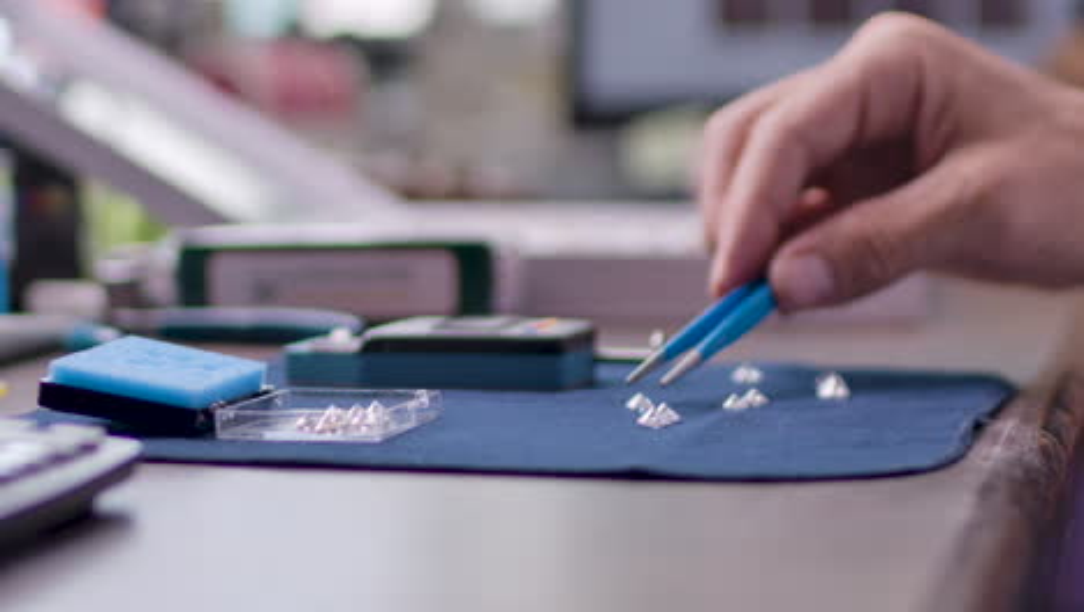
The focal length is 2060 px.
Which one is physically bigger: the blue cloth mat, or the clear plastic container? blue cloth mat
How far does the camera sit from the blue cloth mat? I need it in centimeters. 59.9
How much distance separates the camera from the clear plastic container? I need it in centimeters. 62.1
